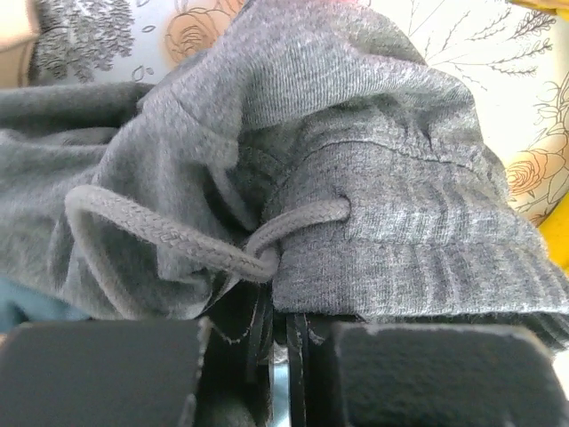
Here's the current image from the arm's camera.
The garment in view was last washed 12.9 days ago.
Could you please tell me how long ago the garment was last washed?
12.9 days ago
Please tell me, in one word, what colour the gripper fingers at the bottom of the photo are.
Black
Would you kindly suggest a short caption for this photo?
Gripper at a crumpled drawstring garment
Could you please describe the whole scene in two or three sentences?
A crumpled grey garment with a ribbed band and a thick cord lies over a pale surface printed with flowers and leaves. Dark gripper fingers reach in from the bottom edge, close to the fabric. Bits of yellow and blue show around the edges.
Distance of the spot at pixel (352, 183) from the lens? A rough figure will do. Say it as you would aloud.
eighty-nine millimetres
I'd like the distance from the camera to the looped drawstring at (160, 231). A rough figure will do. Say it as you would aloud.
eighty-eight millimetres
